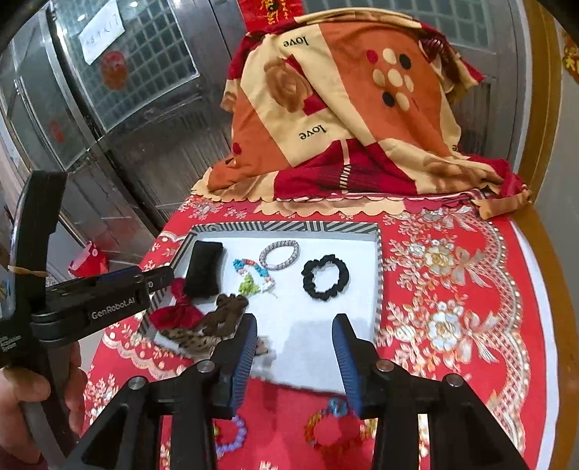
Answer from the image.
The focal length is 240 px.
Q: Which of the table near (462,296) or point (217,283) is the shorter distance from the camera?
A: the table near (462,296)
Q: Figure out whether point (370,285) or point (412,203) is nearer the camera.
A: point (370,285)
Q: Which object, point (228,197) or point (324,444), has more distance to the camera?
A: point (228,197)
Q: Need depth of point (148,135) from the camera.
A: around 798 mm
